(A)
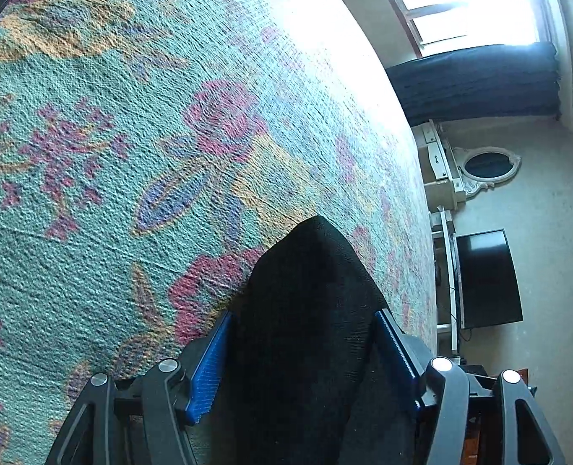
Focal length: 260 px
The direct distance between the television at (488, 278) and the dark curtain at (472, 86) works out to 2.475 m.
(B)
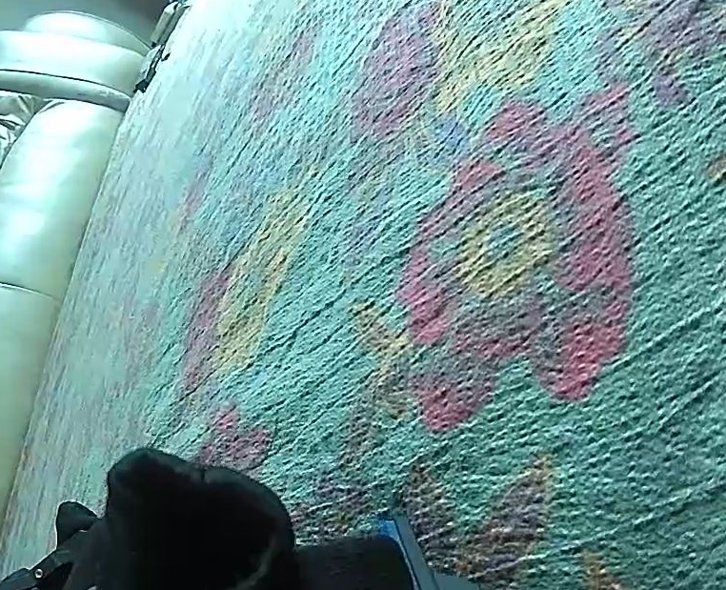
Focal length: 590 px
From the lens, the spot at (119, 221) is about 0.846 m away.
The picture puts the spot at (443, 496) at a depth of 0.120 m.
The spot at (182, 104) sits 0.699 m from the camera.
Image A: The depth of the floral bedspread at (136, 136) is 0.110 m.
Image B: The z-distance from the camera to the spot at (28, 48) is 1.473 m.
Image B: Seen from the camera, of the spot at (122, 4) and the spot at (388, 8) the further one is the spot at (122, 4).
